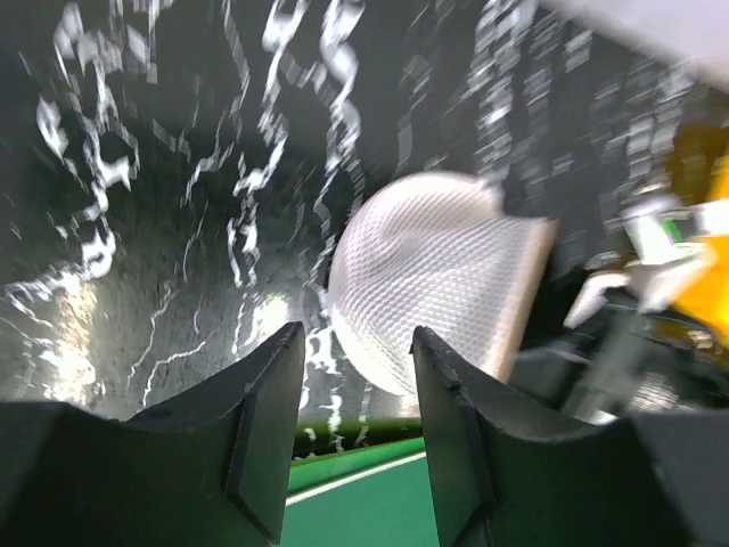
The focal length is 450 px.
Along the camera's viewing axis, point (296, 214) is 12.3in out.
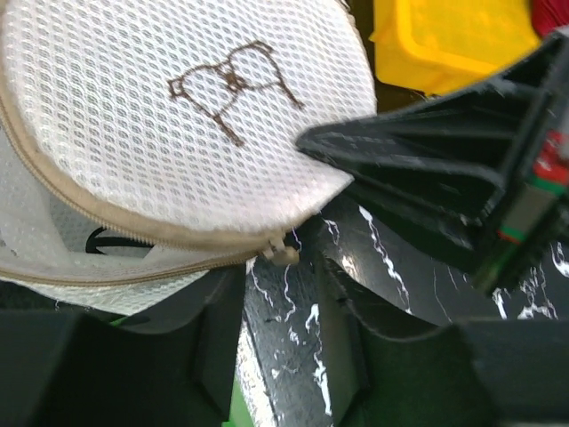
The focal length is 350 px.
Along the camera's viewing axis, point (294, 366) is 10.3in out.
